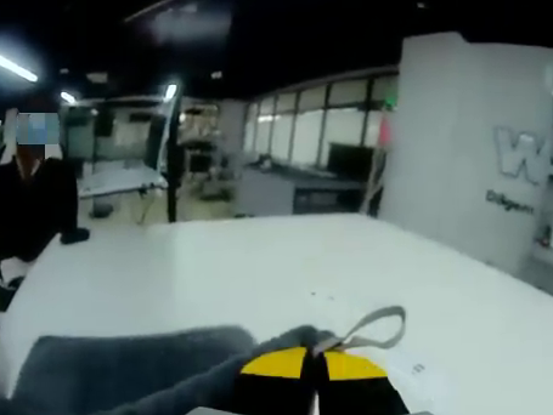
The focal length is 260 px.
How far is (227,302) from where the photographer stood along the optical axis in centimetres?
39.1

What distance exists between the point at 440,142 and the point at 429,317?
93.39 inches

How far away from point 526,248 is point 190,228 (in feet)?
8.001

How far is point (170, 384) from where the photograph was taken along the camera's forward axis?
8.33 inches

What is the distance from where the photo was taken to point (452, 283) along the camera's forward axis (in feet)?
1.616

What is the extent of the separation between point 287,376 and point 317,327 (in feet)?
0.982

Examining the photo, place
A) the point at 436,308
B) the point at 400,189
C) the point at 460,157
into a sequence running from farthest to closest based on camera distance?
the point at 400,189, the point at 460,157, the point at 436,308

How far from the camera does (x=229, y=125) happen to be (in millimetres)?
5670

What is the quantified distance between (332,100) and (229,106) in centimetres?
256.9

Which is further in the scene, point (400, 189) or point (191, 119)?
point (191, 119)

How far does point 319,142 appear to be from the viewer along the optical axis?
444.9cm

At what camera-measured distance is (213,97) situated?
17.677 feet

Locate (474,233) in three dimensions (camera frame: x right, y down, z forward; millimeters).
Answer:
(1789, 199, 1832)

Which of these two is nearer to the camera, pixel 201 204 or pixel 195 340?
pixel 195 340

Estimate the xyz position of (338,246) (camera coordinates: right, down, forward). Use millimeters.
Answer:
(170, 108, 689)

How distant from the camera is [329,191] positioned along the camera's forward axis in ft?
8.326

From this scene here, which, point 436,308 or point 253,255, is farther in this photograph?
point 253,255

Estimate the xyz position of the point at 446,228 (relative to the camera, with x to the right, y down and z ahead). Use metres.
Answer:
(1.627, 0.175, 2.087)

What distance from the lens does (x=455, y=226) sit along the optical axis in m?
2.008

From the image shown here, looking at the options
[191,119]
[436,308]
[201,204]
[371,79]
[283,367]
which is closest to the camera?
[283,367]

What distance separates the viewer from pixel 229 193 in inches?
164.35

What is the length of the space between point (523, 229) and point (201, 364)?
7.997 ft

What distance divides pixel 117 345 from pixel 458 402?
0.433m
